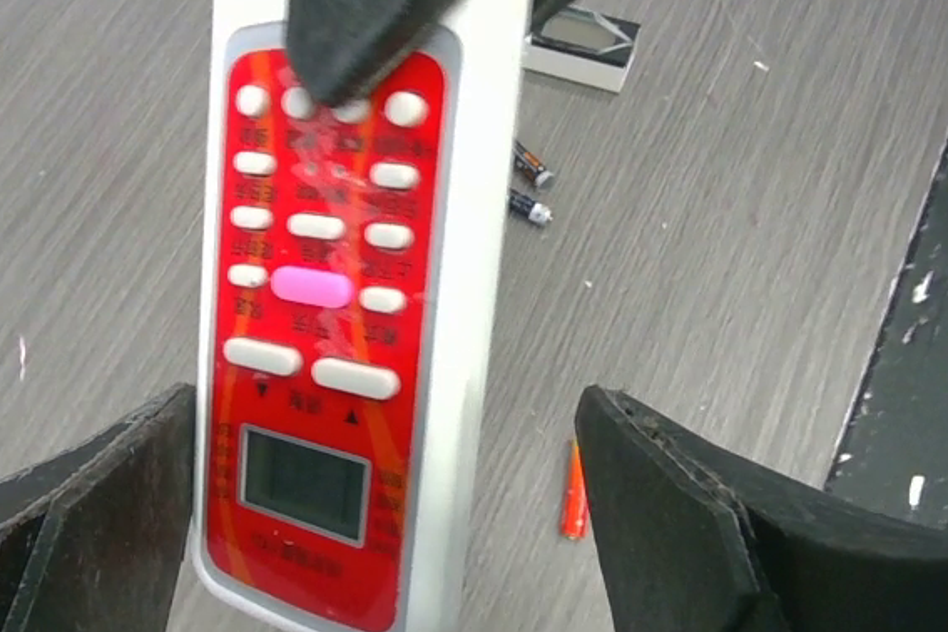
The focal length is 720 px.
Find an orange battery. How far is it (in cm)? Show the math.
Position in the image: (572, 522)
Opposite edges: (575, 440), (575, 539)
Apparent span = 539 − 440 = 99 px
True span ≈ 4.2 cm
Distance from the camera = focal length × true span ÷ apparent span = 720 × 4.2 ÷ 99 = 30.5 cm
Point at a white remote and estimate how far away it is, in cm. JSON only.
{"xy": [356, 191], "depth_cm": 11.1}
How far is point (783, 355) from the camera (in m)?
0.330
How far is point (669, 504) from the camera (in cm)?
10.0
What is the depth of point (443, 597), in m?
0.115
